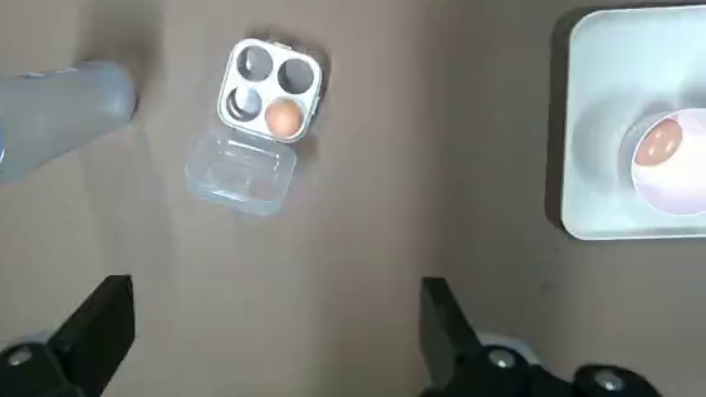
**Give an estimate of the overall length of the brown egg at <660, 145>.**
5.9 cm.

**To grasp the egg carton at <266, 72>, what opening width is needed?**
10.8 cm.

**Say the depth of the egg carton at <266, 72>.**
55.1 cm.

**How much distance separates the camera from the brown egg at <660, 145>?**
52.3 cm.

